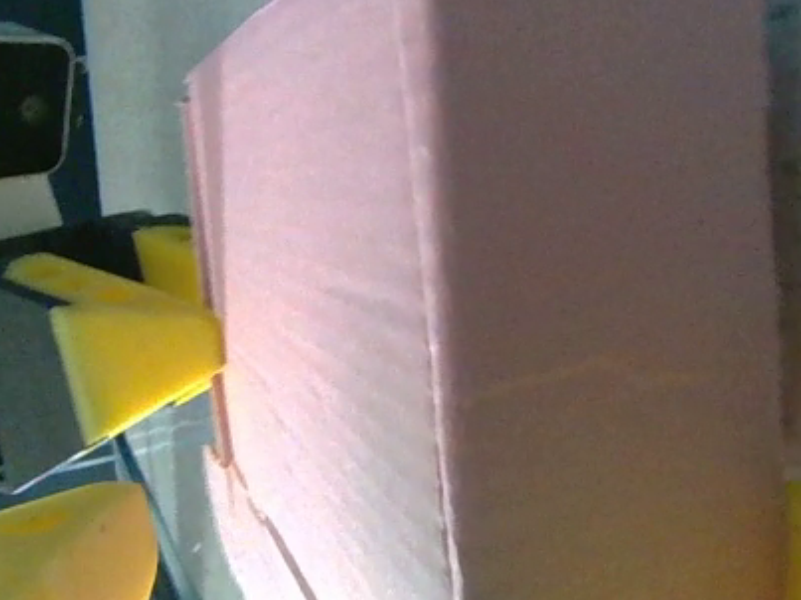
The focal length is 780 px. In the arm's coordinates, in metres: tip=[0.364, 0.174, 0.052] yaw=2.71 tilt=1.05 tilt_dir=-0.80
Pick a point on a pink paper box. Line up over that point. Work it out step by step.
Pink paper box: pixel (480, 213)
Going straight down, the gripper lands at: (457, 519)
Offset right in the image ≈ 0.017 m
Offset up in the image ≈ 0.040 m
Image right, in the arm's axes = (cos(yaw), sin(yaw)) = (cos(2.71), sin(2.71)) = (-0.908, 0.418)
Image up, in the arm's axes = (-sin(yaw), cos(yaw)) = (-0.418, -0.908)
Move = offset right · image right + offset up · image up = 0.017 · (-0.908, 0.418) + 0.040 · (-0.418, -0.908) = (-0.032, -0.029) m
Target = tip + move = (0.364, 0.174) + (-0.032, -0.029) = (0.332, 0.145) m
Length of the move = √((-0.032)² + (-0.029)²) = 0.043 m
Lined up before the move (within 0.02 m)? 0.043 ≥ 0.02, so no
